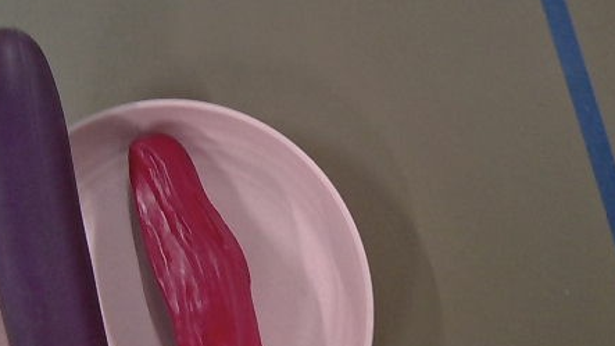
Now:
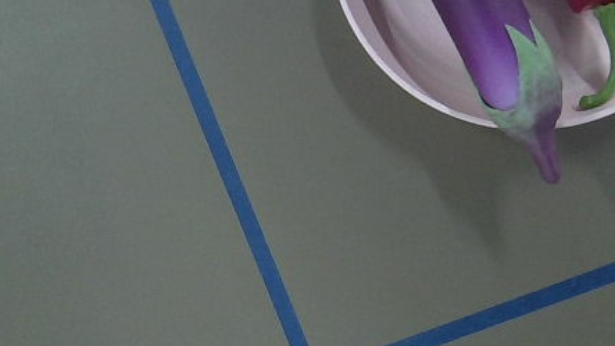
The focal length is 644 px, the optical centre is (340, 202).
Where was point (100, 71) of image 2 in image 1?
out of view
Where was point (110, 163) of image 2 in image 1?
out of view
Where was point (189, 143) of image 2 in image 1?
out of view
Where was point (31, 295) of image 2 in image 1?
out of view
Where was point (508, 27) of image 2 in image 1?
out of view
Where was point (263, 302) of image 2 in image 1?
out of view
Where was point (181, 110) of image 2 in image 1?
out of view
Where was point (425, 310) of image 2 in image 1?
out of view
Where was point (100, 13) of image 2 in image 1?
out of view
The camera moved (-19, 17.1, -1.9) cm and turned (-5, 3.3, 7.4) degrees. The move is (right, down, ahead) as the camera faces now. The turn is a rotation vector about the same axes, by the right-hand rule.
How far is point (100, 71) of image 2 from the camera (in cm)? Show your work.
Same point in image 1: out of view, so can't triangulate
Depth ≈ 37.7 cm
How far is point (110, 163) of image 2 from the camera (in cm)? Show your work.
Same point in image 1: out of view, so can't triangulate
Depth ≈ 37.7 cm
